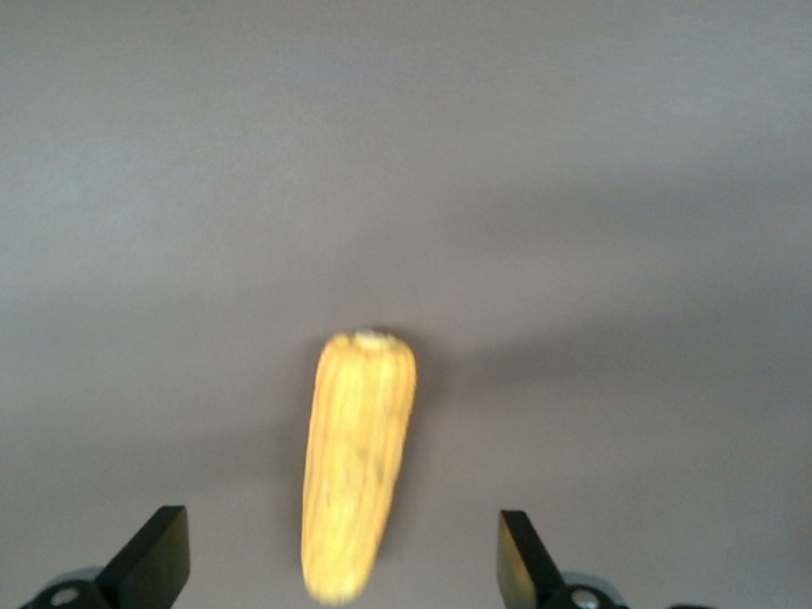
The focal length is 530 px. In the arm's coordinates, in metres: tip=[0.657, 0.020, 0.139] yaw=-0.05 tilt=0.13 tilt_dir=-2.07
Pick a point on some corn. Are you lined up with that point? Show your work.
Corn: pixel (366, 376)
Spot straight below the gripper: (370, 406)
Gap right in the image ≈ -0.002 m
Gap up in the image ≈ 0.016 m
Image right, in the arm's axes = (cos(yaw), sin(yaw)) = (cos(-0.05), sin(-0.05)) = (0.999, -0.050)
Image up, in the arm's axes = (-sin(yaw), cos(yaw)) = (0.050, 0.999)
Move = gap right × image right + gap up × image up = -0.002 × (0.999, -0.050) + 0.016 × (0.050, 0.999) = (-0.001, 0.016) m
Goal = tip + move = (0.657, 0.020) + (-0.001, 0.016) = (0.656, 0.036) m
Distance to move = √((-0.001)² + 0.016²) = 0.016 m
Lined up (within 0.02 m)? 0.016 < 0.02, so yes
